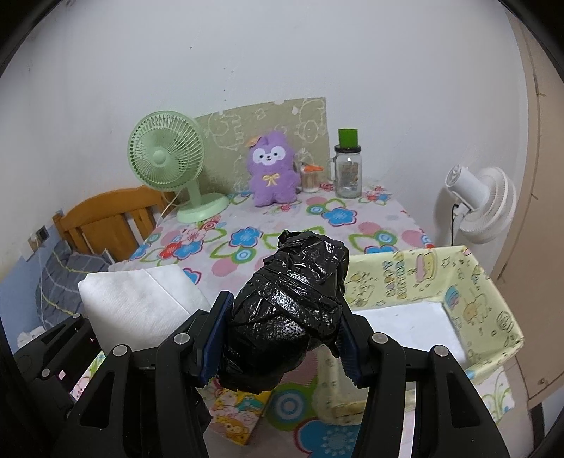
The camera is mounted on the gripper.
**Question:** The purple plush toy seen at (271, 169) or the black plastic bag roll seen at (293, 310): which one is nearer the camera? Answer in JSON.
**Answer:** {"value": "black plastic bag roll"}

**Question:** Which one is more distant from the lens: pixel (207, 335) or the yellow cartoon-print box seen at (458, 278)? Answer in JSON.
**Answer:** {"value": "yellow cartoon-print box seen at (458, 278)"}

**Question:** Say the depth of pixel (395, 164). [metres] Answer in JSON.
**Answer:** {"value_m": 0.637}

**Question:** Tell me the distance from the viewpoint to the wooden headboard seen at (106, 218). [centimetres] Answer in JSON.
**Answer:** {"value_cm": 75.9}

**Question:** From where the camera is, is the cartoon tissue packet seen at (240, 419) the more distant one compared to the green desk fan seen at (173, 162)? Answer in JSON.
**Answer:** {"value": false}

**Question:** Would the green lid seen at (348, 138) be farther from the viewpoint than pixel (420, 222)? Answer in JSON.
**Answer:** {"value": false}

